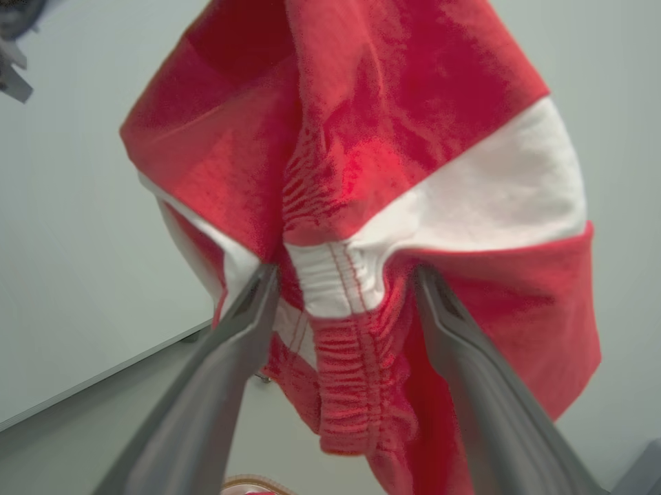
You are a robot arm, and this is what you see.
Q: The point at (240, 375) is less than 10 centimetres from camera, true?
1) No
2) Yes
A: 2
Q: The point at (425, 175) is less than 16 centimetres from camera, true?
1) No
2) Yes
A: 2
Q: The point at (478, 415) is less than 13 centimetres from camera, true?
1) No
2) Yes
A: 2
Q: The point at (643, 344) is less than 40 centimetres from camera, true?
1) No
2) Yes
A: 1
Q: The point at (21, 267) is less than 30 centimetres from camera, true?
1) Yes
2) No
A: 2
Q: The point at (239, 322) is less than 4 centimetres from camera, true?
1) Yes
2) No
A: 2
